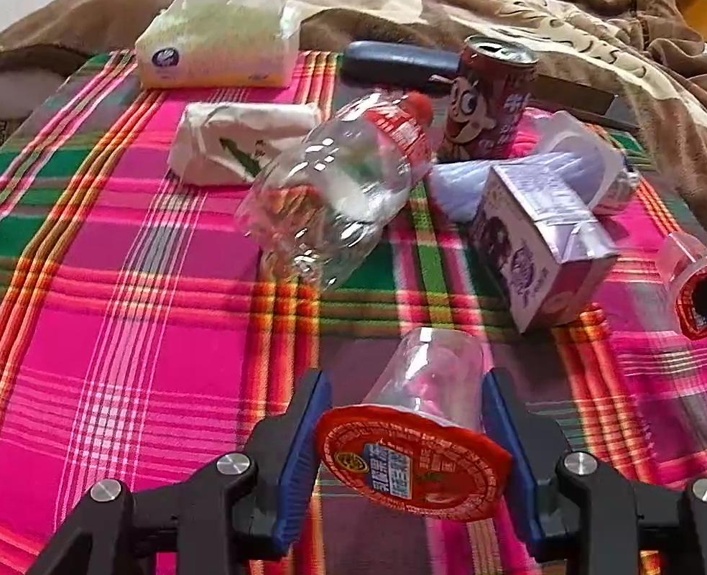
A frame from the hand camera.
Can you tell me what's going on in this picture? A gripper holds a small clear cup with a printed lid over a bright plaid cloth, where a plastic bottle, a drink can, a carton, a pack of tissues and other items are scattered.
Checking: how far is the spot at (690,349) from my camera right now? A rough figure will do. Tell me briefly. About 19 centimetres.
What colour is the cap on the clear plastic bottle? The bottle's cap is red.
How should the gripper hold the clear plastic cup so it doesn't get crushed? Gently, with light pressure
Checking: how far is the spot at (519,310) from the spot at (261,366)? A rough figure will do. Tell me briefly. approx 12 centimetres
